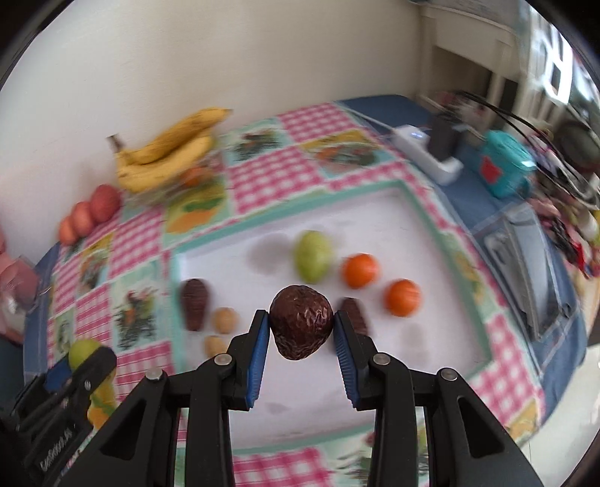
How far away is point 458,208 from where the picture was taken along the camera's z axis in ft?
0.823

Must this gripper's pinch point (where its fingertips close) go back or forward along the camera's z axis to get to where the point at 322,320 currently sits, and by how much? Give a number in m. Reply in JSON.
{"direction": "back", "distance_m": 0.021}

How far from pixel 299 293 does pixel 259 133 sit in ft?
1.252

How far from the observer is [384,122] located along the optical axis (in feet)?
1.189

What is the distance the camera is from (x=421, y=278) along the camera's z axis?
0.713 feet

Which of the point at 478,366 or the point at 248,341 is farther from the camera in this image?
the point at 478,366

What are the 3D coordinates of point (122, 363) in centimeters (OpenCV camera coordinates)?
(-23.8, 14.2, 21.7)

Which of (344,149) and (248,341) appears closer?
(248,341)

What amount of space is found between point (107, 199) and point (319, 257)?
1.423ft

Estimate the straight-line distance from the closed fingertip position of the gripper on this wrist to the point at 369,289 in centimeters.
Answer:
11.6

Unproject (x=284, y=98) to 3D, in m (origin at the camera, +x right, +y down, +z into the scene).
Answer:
(-0.029, -0.327, 0.390)

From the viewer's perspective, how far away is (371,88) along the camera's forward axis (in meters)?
0.413

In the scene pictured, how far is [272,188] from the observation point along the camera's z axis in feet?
0.978

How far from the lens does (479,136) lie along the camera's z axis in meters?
0.320

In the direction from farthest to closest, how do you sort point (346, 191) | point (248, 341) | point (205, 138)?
point (205, 138) → point (346, 191) → point (248, 341)

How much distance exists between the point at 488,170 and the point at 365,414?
0.373 m

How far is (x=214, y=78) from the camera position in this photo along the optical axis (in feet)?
1.021

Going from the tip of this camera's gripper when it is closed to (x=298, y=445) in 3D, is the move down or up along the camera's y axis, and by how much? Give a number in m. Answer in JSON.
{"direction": "down", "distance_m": 0.122}

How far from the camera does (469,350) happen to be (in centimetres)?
17.2

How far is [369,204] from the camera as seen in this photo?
0.267m

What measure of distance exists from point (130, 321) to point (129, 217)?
0.215m

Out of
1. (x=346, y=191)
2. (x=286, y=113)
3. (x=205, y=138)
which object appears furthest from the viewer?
(x=286, y=113)

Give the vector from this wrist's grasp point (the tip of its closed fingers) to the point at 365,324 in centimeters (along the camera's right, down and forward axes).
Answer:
(5.5, 2.0, 5.3)

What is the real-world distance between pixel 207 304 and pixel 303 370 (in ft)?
0.385

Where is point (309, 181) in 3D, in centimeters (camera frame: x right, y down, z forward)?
(1.4, -10.1, 29.4)

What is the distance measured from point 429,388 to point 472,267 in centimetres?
22.5

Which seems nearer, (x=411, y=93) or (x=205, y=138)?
(x=205, y=138)
